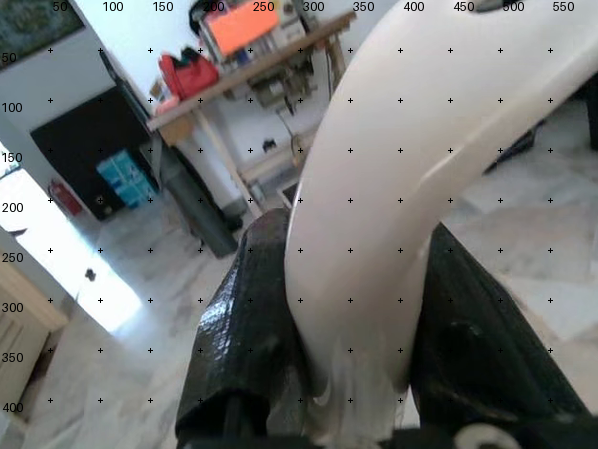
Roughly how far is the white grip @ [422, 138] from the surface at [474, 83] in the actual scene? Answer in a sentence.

The straight-line distance between the white grip @ [422, 138] and the surface at [474, 83] is 1.1 centimeters.

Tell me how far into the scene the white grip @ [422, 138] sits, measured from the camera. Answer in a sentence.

The z-distance from the camera to the white grip @ [422, 138] is 6.5 centimeters.

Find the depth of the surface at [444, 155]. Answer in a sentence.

The camera is separated from the surface at [444, 155] by 6.5 centimeters.

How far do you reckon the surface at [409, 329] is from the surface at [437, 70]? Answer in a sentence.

Between the surface at [409, 329] and the surface at [437, 70], the distance is 4.4 centimeters.

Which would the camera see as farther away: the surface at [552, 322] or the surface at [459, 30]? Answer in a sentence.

Looking at the surface at [552, 322] and the surface at [459, 30], the one further back is the surface at [552, 322].

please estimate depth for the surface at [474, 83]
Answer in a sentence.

The distance between the lens and the surface at [474, 83] is 6.1 centimeters.

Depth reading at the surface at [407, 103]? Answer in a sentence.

In this image, the depth of the surface at [407, 103] is roughly 6.7 centimeters.

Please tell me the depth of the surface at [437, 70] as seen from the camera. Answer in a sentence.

The camera is separated from the surface at [437, 70] by 6.5 centimeters.

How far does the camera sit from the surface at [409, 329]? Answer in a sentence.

The estimated depth of the surface at [409, 329] from the camera is 6.6 centimeters.

